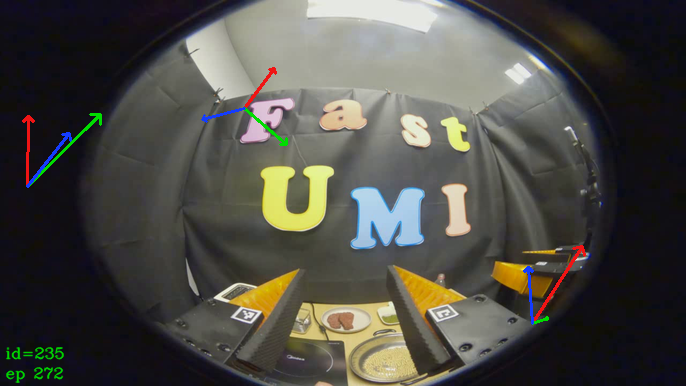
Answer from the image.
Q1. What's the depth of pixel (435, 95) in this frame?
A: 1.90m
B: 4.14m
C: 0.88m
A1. A

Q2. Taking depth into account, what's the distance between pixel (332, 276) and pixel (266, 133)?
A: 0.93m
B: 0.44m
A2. A

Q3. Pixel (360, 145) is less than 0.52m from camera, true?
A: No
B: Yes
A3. A

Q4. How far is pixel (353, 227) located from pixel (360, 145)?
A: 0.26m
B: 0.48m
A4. B

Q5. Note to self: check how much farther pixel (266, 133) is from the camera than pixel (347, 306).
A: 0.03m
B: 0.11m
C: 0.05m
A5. B

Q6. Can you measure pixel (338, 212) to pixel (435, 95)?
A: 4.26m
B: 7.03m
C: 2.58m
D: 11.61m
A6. C

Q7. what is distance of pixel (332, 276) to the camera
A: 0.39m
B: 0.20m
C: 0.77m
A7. C

